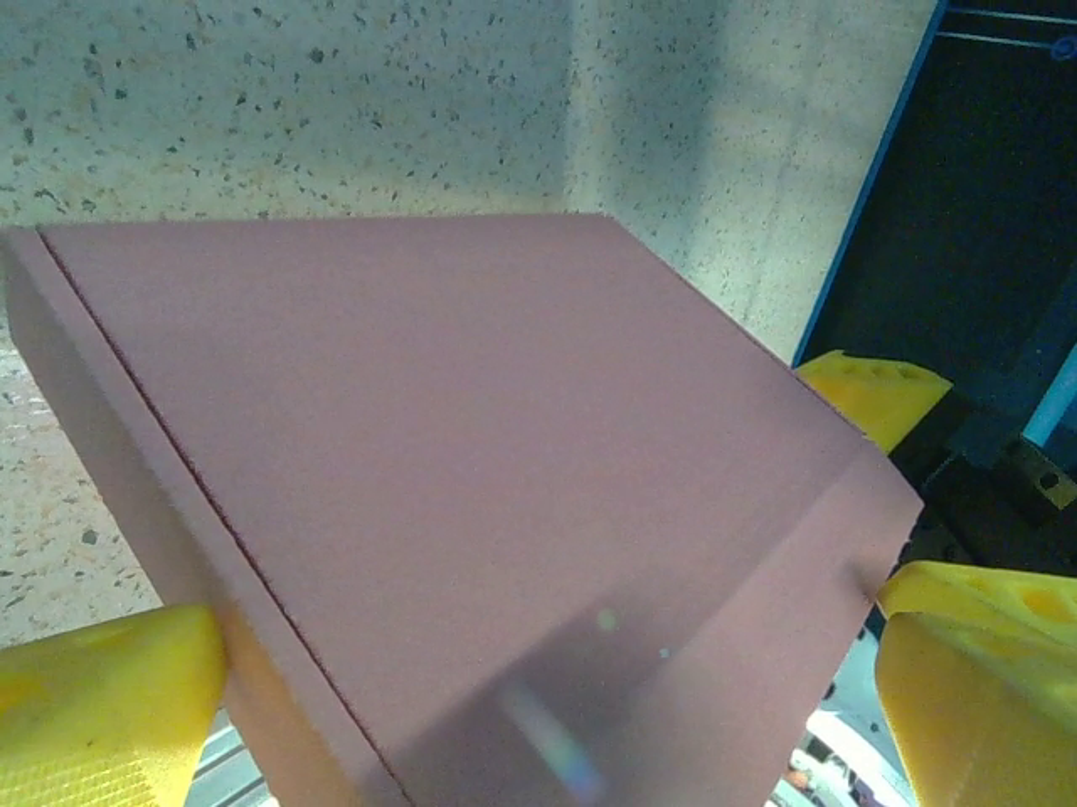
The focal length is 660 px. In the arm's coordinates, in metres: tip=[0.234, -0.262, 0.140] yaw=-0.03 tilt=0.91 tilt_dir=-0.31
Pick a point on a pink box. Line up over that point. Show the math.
Pink box: pixel (495, 500)
Spot straight below the gripper: (510, 615)
Error right in the image ≈ 0.015 m (measured in the arm's xy plane; from this camera angle, the point appears left of the landing spot)
Error up in the image ≈ 0.000 m
Image right, in the arm's axes = (cos(yaw), sin(yaw)) = (cos(-0.03), sin(-0.03)) = (1.000, -0.030)
Image up, in the arm's axes = (-sin(yaw), cos(yaw)) = (0.030, 1.000)
Move = error right × image right + error up × image up = 0.015 × (1.000, -0.030) + 0.000 × (0.030, 1.000) = (0.015, 0.000) m
New position = tip + move = (0.234, -0.262) + (0.015, 0.000) = (0.249, -0.262) m
Length of the move = √(0.015² + 0.000²) = 0.015 m
Already lined up (within 0.02 m)? 0.015 < 0.02, so yes
